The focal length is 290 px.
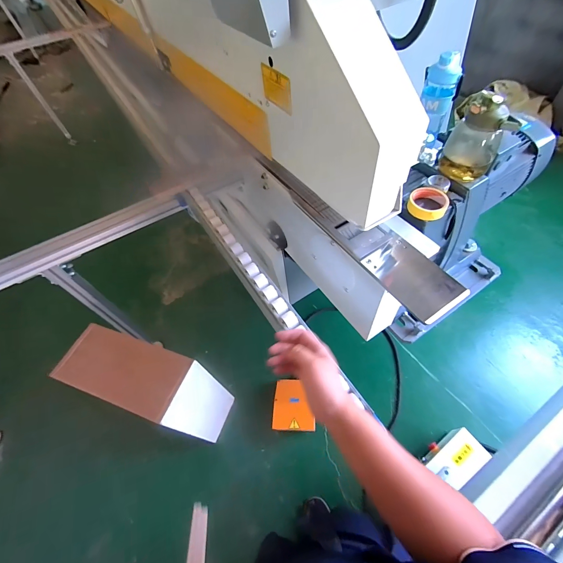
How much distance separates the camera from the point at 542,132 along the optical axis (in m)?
0.907

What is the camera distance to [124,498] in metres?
1.286

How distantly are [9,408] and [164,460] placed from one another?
0.859 meters

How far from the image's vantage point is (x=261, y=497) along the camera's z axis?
121.6 centimetres

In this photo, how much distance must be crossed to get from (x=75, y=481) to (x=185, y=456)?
0.709 m

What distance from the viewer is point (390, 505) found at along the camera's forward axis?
0.349 m

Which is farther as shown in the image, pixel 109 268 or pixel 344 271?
pixel 109 268

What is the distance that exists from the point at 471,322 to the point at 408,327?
2.878 feet

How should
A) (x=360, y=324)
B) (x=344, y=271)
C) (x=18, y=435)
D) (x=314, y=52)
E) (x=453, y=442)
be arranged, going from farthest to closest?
(x=18, y=435)
(x=453, y=442)
(x=360, y=324)
(x=344, y=271)
(x=314, y=52)

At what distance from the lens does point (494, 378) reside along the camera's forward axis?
147.4 centimetres

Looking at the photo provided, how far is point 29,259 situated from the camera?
0.980 m

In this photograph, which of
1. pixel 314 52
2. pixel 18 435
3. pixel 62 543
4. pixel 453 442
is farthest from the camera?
pixel 18 435

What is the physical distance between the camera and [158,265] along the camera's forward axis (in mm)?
1965

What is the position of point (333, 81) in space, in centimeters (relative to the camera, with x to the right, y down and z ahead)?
(9.0, -33.9, 47.9)

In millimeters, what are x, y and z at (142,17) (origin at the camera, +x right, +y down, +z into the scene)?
(-582, -1115, 1227)

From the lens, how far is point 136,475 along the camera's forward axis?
130.3 centimetres

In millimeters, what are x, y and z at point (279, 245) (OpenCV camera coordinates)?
(-2, -135, 1081)

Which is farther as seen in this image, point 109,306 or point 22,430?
point 22,430

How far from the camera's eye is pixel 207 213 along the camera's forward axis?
2.557 ft

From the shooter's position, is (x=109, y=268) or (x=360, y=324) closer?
(x=360, y=324)

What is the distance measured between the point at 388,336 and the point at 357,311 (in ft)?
2.629

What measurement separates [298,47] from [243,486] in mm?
1484

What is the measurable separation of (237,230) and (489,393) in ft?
4.912
